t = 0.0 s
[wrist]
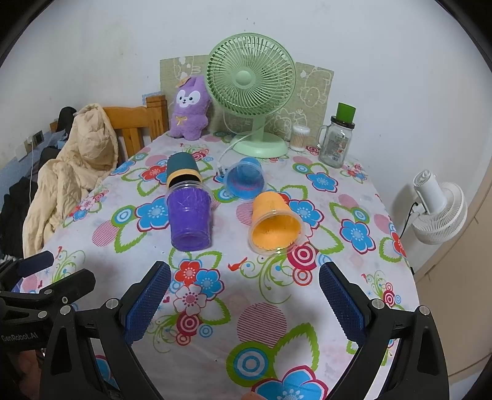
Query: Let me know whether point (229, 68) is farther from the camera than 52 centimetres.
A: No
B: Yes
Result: A: No
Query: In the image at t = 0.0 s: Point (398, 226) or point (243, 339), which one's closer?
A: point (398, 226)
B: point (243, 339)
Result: B: point (243, 339)
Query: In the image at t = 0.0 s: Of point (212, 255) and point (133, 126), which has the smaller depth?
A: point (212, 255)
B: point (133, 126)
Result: A: point (212, 255)
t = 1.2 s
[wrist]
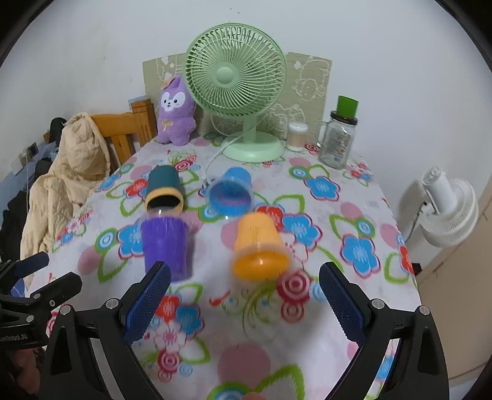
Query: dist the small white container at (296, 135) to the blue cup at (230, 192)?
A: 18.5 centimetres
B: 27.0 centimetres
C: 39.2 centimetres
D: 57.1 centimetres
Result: B: 27.0 centimetres
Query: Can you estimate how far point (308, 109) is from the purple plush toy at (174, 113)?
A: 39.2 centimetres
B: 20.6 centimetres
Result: A: 39.2 centimetres
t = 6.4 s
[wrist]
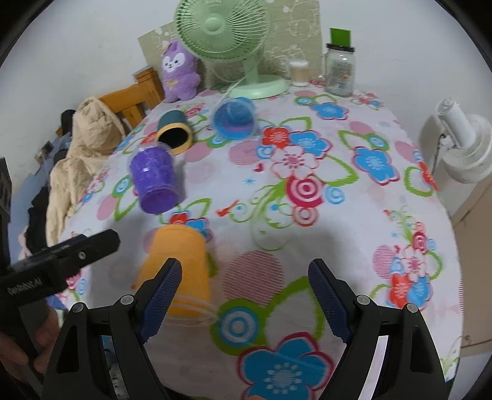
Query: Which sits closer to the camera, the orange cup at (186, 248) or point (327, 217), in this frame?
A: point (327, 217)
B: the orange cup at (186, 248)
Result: B: the orange cup at (186, 248)
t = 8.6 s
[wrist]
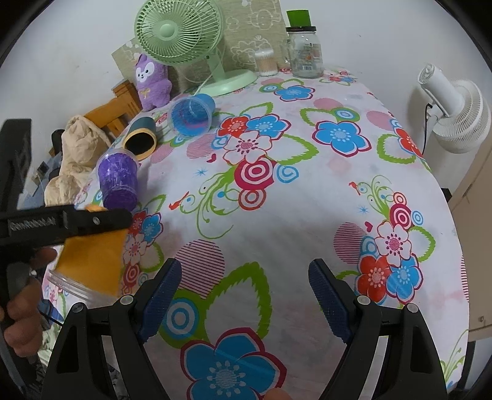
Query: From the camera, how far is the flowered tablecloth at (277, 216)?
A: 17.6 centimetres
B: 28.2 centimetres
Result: A: 17.6 centimetres
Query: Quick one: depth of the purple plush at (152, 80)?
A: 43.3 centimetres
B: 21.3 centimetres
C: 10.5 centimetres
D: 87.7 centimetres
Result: A: 43.3 centimetres
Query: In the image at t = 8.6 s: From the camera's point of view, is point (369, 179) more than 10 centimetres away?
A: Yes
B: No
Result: A: Yes
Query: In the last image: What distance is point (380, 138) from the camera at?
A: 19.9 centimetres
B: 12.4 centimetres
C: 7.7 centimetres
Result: A: 19.9 centimetres
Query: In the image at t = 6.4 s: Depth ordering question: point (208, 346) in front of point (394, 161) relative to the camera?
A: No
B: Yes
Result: B: Yes
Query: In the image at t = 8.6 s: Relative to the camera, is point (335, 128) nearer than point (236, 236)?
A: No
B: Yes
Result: A: No
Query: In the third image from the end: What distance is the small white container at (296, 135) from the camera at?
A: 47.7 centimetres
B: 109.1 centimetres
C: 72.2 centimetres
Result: A: 47.7 centimetres
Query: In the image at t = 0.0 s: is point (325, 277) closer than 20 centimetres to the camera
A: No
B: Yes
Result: B: Yes
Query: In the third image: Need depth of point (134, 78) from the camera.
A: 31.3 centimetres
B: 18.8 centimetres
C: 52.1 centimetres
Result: C: 52.1 centimetres
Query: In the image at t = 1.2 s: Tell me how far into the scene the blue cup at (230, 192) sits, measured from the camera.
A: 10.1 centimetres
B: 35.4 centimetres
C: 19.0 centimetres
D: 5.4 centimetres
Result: B: 35.4 centimetres
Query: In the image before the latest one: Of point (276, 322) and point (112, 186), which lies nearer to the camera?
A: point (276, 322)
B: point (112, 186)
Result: A: point (276, 322)
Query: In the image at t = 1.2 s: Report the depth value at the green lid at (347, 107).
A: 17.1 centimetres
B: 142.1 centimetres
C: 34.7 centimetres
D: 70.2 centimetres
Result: C: 34.7 centimetres
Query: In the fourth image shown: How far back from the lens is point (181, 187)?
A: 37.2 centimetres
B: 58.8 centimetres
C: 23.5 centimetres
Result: C: 23.5 centimetres
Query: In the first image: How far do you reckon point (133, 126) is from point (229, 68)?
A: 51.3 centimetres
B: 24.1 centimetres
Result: A: 51.3 centimetres
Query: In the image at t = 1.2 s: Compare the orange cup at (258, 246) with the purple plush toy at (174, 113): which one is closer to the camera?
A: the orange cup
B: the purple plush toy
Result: A: the orange cup
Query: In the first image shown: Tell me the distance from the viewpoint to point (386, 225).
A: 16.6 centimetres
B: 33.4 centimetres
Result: B: 33.4 centimetres
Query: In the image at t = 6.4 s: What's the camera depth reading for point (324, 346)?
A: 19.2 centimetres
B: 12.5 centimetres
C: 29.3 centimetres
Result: B: 12.5 centimetres
